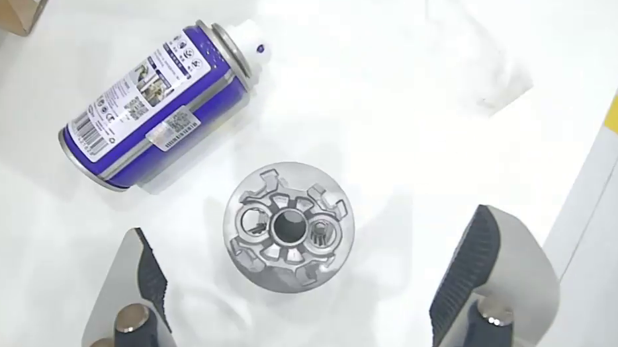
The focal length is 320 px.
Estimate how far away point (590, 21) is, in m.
0.197
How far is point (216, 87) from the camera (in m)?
0.160
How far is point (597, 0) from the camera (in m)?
0.197
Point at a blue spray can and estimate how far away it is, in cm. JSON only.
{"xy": [195, 78], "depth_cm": 15.4}
